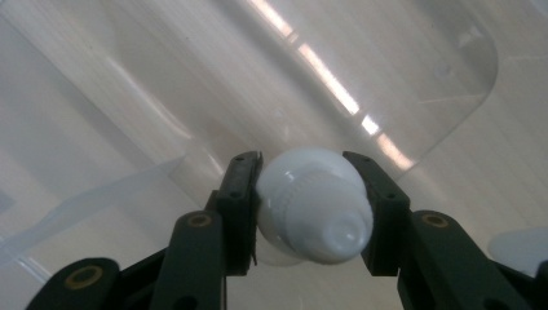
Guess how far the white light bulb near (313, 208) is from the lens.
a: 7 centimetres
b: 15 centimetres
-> a
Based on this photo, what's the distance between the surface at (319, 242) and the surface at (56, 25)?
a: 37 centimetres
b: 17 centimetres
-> b
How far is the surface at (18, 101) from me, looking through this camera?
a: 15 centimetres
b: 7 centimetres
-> a
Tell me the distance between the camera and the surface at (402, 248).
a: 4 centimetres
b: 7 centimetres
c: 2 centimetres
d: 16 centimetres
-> b
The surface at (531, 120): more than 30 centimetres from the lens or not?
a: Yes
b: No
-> b
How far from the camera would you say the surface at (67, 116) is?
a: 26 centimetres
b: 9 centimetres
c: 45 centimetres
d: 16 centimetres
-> d
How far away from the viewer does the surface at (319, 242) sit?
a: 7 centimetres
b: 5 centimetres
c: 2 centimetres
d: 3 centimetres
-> a
